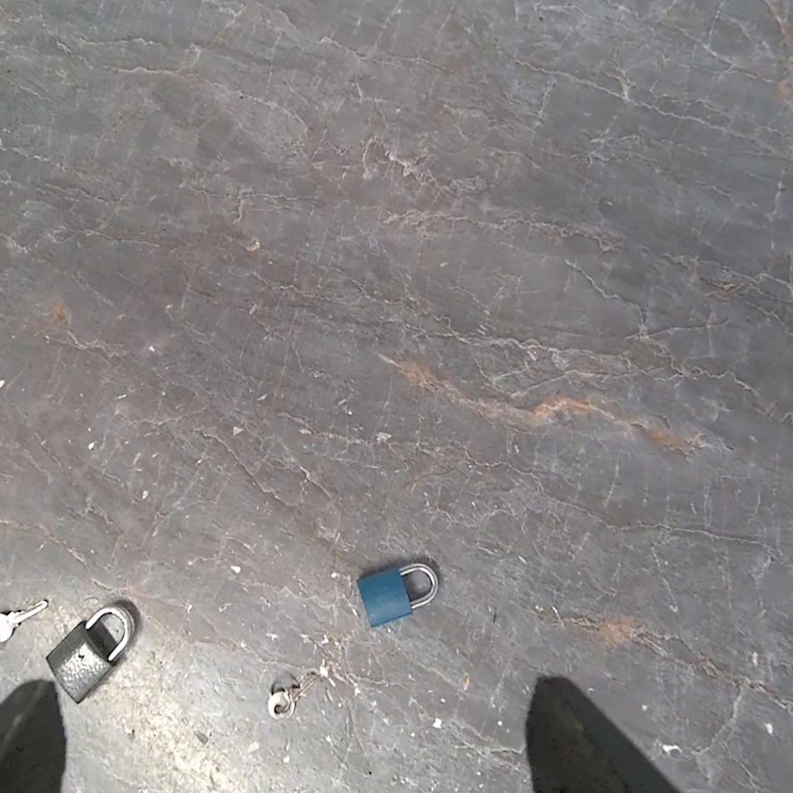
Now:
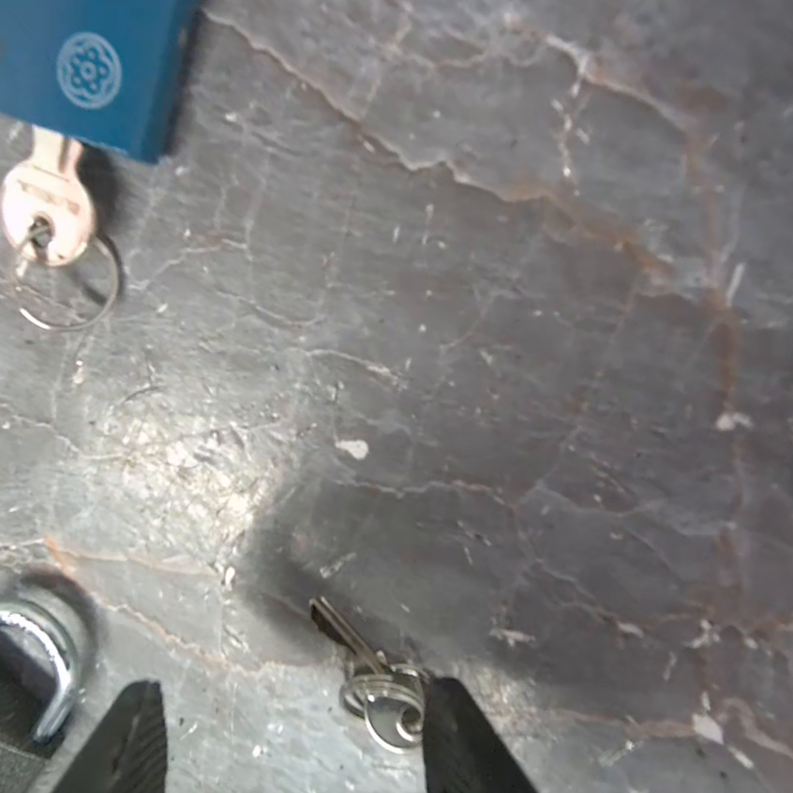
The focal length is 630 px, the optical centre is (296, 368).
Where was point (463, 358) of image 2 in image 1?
[270, 546]
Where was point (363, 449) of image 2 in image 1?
[238, 569]
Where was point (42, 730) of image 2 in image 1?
[112, 656]
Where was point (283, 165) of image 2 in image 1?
[230, 483]
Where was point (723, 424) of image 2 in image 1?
[333, 575]
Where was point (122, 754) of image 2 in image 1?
on the gripper
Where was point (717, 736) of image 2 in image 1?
[326, 674]
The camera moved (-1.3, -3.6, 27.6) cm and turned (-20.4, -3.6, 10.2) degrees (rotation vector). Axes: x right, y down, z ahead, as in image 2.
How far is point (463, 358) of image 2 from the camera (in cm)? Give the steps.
Same point in image 1: (270, 546)
Lens distortion: small, but non-square pixels can throw off triangulation
Depth by eye ≈ 10.4 cm
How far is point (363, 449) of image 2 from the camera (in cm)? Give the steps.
Same point in image 1: (238, 569)
Lens distortion: small, but non-square pixels can throw off triangulation
Depth by eye ≈ 11.0 cm
